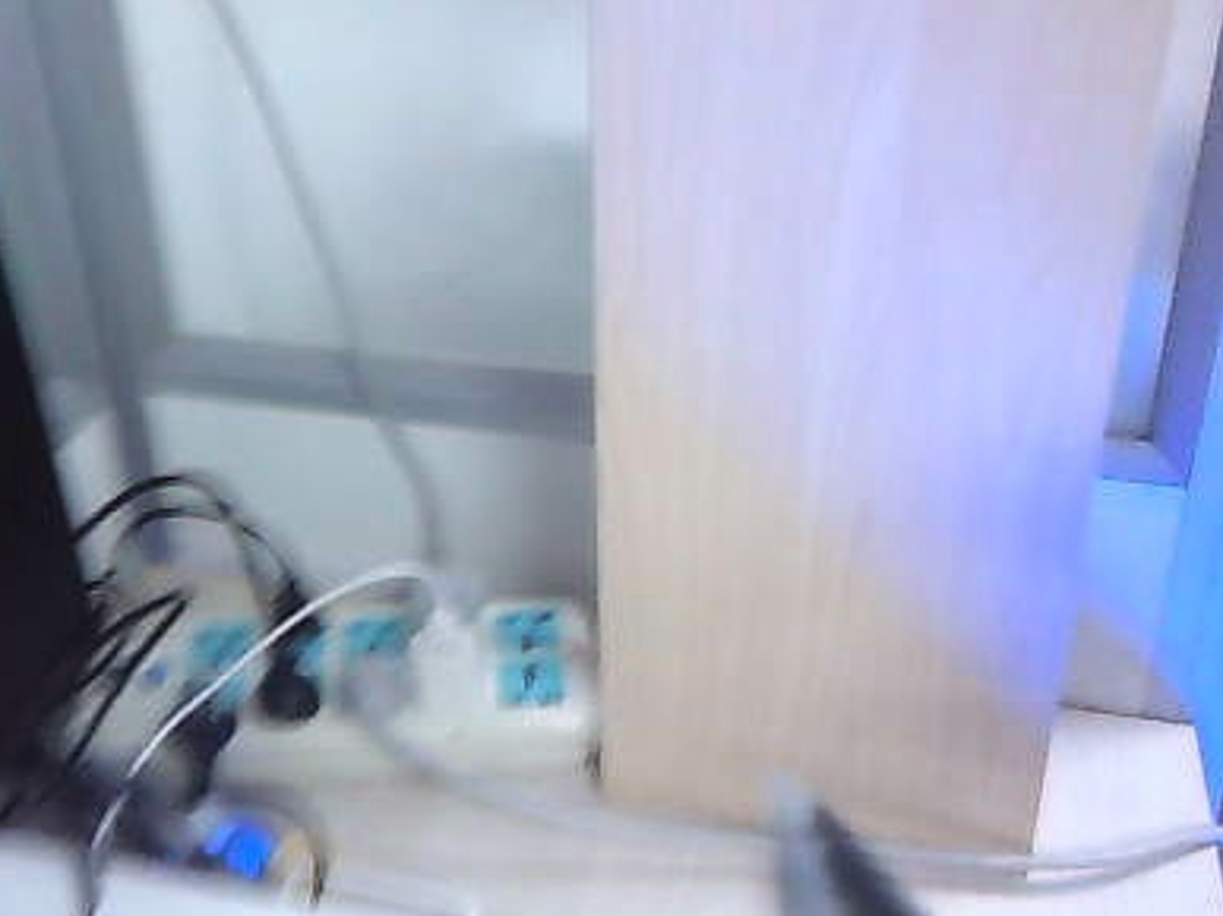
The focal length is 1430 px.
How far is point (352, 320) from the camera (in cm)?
79.8
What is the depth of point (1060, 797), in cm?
70.5
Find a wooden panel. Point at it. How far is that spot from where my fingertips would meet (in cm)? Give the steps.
Where the fingertips would meet: at (307, 850), depth ~ 9.5 cm
Wooden panel: at (870, 241), depth ~ 55.1 cm
Ahead = object depth - fingertip depth = 55.1 - 9.5 = 45.6 cm
Right of the fingertips ~ 17.2 cm
Down from the fingertips ~ -5.1 cm
Distance = sqrt(ahead**2 + right**2 + down**2) = sqrt(45.6**2 + 17.2**2 + (-5.1)**2) = 49.0 cm
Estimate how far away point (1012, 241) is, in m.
0.536
